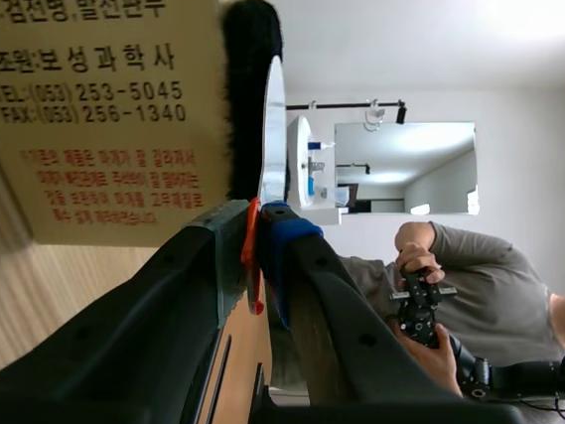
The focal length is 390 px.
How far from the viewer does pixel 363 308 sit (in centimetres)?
7.4

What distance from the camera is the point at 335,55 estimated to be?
2.05 m

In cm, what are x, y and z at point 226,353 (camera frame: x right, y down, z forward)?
(-7.1, 18.3, 50.4)

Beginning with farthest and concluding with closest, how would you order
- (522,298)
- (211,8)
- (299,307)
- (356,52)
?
1. (356,52)
2. (522,298)
3. (211,8)
4. (299,307)

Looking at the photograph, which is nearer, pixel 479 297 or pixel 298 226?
pixel 298 226

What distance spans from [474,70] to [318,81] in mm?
894

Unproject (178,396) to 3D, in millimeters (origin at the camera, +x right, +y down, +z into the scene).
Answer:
(-22, 39, 82)

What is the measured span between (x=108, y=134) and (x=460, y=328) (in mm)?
944

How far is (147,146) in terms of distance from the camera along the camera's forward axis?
14.7 cm

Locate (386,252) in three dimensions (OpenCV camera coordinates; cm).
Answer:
(65.6, 25.6, 243.5)

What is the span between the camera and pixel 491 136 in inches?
92.44

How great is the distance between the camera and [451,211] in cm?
262.2

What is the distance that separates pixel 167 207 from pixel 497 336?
0.95 metres

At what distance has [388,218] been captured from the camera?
245.3 centimetres

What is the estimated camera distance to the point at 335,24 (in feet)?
5.80

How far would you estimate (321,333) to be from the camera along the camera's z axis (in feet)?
0.24

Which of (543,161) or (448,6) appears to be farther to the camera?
(543,161)

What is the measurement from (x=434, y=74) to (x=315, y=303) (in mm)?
2452

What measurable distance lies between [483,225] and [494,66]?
92.8cm

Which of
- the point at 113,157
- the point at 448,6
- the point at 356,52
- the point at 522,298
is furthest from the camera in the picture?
the point at 356,52

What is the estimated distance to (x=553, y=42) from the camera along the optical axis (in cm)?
180.8

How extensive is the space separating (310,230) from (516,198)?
2.61 m
